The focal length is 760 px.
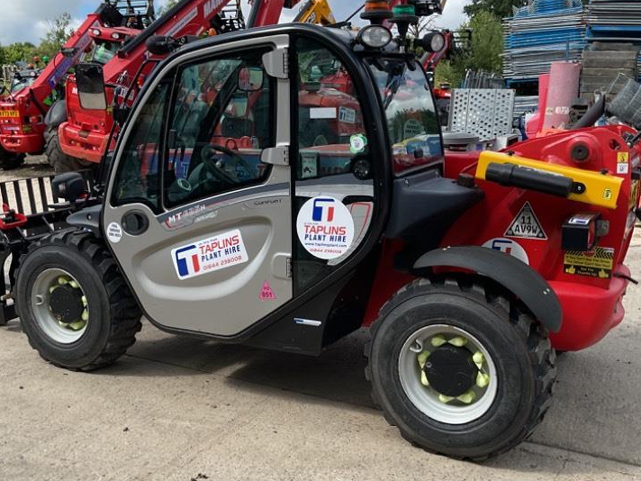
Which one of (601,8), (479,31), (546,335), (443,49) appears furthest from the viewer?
(479,31)

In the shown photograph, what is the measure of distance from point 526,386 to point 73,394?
2593mm

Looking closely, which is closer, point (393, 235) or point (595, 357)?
point (393, 235)

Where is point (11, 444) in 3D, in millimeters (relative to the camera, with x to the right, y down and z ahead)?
(-1569, 1035, 3778)

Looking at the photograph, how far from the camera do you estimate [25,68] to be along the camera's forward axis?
1675 centimetres

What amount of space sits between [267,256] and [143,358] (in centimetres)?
156

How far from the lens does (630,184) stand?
3782 millimetres

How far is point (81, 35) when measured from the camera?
13.3 m

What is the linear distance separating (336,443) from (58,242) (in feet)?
6.99

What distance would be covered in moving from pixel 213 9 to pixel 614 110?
5255 mm

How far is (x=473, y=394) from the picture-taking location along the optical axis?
140 inches

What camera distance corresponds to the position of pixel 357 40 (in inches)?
144

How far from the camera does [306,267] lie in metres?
3.85

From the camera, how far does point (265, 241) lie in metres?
3.93

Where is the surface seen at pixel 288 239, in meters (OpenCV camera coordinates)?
(-0.16, -0.01, 3.85)

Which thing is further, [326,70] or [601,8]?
[601,8]

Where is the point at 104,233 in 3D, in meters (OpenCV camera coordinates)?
(-1.28, -0.04, 4.46)

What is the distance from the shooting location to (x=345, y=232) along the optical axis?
12.2ft

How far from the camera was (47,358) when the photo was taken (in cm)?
478

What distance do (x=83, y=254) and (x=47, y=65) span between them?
1217 cm

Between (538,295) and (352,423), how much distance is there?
1249 mm

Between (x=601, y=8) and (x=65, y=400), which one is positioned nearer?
(x=65, y=400)

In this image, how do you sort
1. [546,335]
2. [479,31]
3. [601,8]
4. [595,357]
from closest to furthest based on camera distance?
[546,335]
[595,357]
[601,8]
[479,31]
